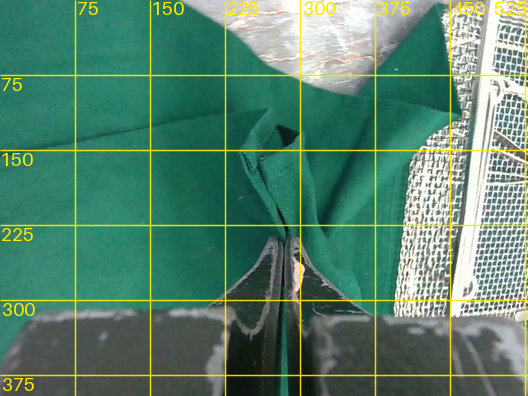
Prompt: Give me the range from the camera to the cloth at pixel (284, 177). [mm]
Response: 150 millimeters

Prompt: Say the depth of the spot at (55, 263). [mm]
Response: 207 millimeters

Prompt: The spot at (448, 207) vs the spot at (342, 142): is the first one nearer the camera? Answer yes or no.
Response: no

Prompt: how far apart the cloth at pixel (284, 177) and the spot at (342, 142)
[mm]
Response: 84 millimeters

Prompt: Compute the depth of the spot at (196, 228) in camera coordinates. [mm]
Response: 221 millimeters

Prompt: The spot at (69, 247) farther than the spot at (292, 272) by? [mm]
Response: 106 millimeters

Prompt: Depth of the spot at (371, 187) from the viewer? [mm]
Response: 211 millimeters

